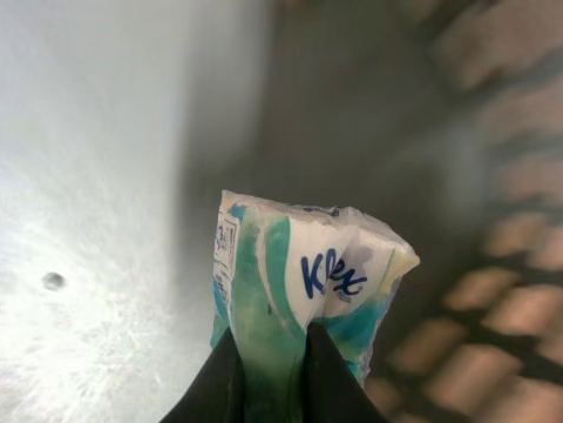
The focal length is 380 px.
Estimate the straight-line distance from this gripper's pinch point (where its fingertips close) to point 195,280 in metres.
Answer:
0.064

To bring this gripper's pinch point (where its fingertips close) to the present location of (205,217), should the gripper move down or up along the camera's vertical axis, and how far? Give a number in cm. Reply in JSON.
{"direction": "up", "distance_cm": 3.1}

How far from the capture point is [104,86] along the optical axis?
0.134 m

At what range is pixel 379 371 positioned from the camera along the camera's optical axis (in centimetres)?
16.2

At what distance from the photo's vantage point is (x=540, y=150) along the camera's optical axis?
16.1 centimetres

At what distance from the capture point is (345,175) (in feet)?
0.537

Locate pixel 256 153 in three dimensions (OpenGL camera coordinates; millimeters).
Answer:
(-10, 23, -152)

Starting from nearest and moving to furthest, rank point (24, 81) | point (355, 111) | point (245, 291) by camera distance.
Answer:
point (245, 291) → point (24, 81) → point (355, 111)

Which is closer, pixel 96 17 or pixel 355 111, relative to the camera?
pixel 96 17

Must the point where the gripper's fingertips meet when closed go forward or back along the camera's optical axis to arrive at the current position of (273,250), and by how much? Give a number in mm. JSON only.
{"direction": "back", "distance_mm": 21}

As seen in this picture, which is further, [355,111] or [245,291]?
[355,111]

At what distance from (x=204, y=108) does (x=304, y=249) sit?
90 millimetres

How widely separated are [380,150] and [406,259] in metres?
0.087

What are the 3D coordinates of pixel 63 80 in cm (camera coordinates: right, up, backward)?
(-7.7, 4.6, -13.0)

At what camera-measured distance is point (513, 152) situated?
0.559ft

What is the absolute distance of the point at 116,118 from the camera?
0.448ft

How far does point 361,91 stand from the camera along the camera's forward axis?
0.161m

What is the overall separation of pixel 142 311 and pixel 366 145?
11.5 centimetres

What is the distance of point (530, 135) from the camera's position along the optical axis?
16.2 cm

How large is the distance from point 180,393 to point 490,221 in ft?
0.515

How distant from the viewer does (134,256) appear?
14.3cm

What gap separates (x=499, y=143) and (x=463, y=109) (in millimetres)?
22

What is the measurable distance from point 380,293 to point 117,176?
0.102 meters

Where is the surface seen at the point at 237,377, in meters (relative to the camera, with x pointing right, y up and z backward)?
(-0.008, -0.030, -0.069)

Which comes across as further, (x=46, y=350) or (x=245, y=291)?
(x=46, y=350)

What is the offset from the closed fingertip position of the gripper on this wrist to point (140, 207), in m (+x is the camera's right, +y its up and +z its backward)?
(-0.049, 0.036, -0.047)

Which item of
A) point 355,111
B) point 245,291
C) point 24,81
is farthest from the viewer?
point 355,111
